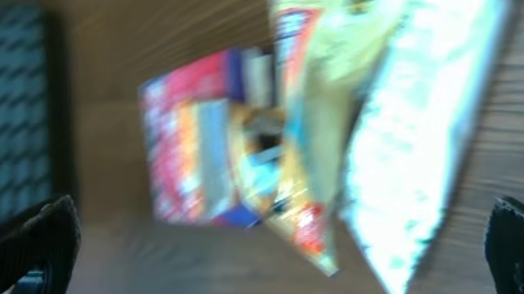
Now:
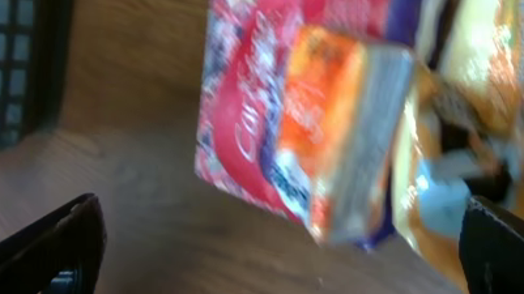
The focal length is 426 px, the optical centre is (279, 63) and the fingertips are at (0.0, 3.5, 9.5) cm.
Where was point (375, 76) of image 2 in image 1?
[204, 118]
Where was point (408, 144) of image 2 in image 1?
[241, 151]
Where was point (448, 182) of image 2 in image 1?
[264, 163]
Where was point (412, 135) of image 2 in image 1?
[243, 145]
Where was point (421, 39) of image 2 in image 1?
[255, 90]
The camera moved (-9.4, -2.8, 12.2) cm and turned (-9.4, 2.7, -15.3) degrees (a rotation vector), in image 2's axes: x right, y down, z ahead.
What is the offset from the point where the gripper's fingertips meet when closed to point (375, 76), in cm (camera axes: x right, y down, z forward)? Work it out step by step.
Same point in image 1: (204, 118)
Lens distortion: small
Without the rotation = (204, 118) rotated by (9.4, -2.7, 15.3) degrees = (181, 24)
Shift in x = 181 - 375 = -194 px
Pixels from centre = 181 - 279 = -98 px
Depth = (focal length * move right - pixels from centre * move ahead) / shift = (426 * (-9.4) - (-98) * 12.2) / (-194) = (-4004.4 - (-1195.6)) / (-194) = -2808.8 / (-194) = 14.5 cm
Right of the camera = (x - centre x) * depth / focal length = (375 - 279) * 14.5 / 426 = 3.3 cm
Down from the camera = (y - centre y) * depth / focal length = (76 - 63) * 14.5 / 426 = 0.4 cm
Offset = (right, down, depth) - fingertips = (3.3, 0.4, 14.5) - (0.0, 3.5, 9.5) = (3.3, -3.1, 5.0) cm
Would closing now pinch that exact spot? no
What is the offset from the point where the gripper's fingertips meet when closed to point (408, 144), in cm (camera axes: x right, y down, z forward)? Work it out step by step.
Same point in image 1: (241, 151)
Lens distortion: small
Without the rotation = (241, 151) rotated by (9.4, -2.7, 15.3) degrees = (209, 65)
Shift in x = 209 - 408 = -199 px
Pixels from centre = 209 - 279 = -70 px
Depth = (focal length * move right - pixels from centre * move ahead) / shift = (426 * (-9.4) - (-70) * 12.2) / (-199) = (-4004.4 - (-854)) / (-199) = -3150.4 / (-199) = 15.8 cm
Right of the camera = (x - centre x) * depth / focal length = (408 - 279) * 15.8 / 426 = 4.8 cm
Down from the camera = (y - centre y) * depth / focal length = (144 - 63) * 15.8 / 426 = 3.0 cm
Offset = (right, down, depth) - fingertips = (4.8, 3.0, 15.8) - (0.0, 3.5, 9.5) = (4.8, -0.5, 6.3) cm
Would closing now pinch that exact spot? no
